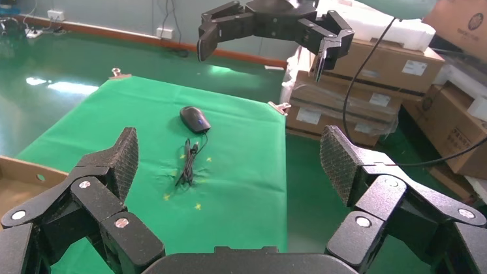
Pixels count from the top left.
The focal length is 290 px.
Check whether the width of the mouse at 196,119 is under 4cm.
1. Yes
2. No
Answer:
2
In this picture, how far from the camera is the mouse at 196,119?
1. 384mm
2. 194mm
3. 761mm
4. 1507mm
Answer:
3
